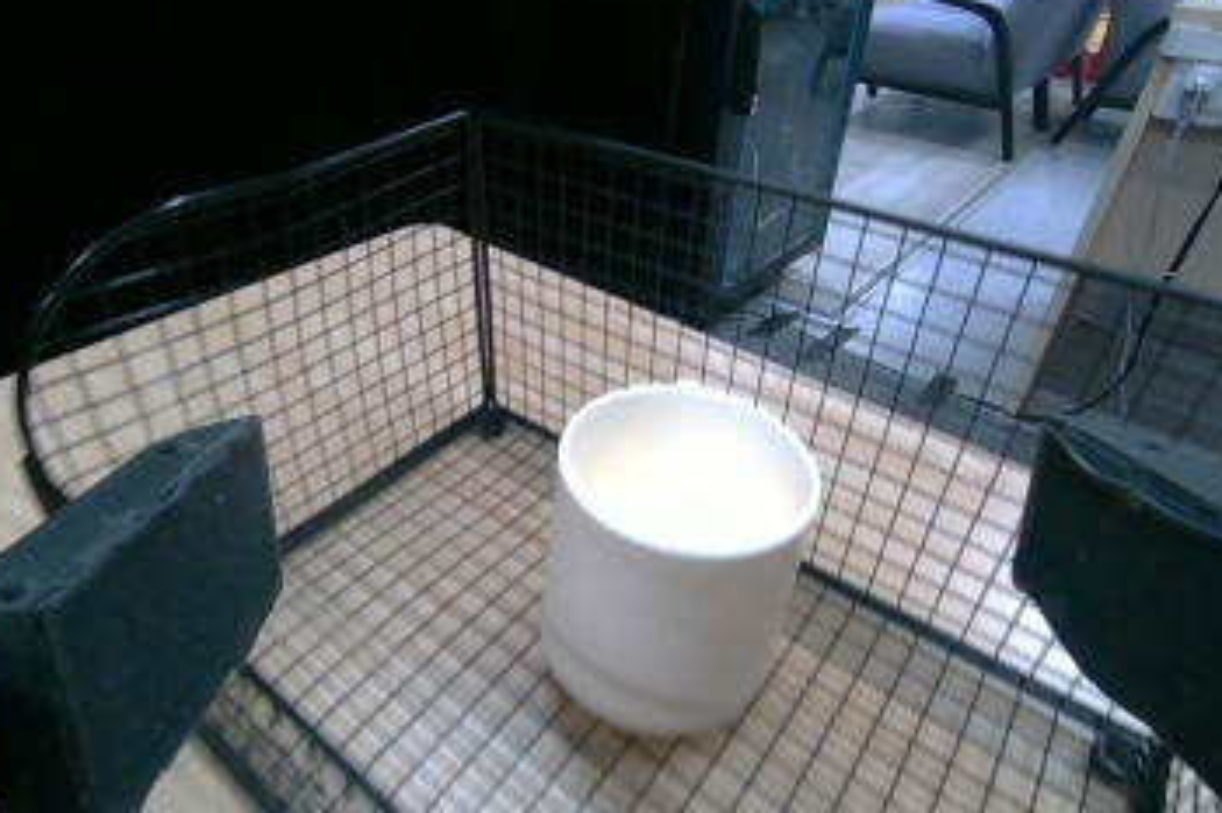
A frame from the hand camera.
true width of the cup: 7.4 cm.
the cup major axis length: 11.6 cm.
depth at the cup: 20.1 cm.
